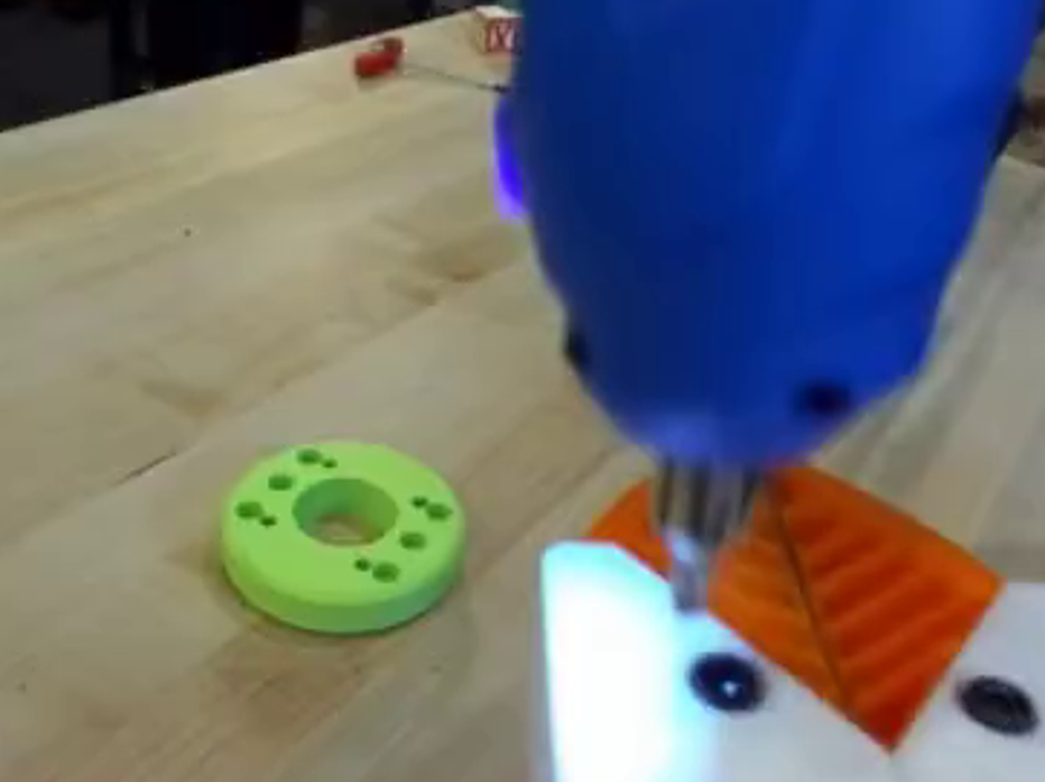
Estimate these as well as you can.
**Question:** the bright-green disc, width
Use inches.
**Answer:** 3.4 in.

**Question:** Of the bright-green disc and the dark screw located at (726, 682), which has the smaller depth?
**Answer:** The dark screw.

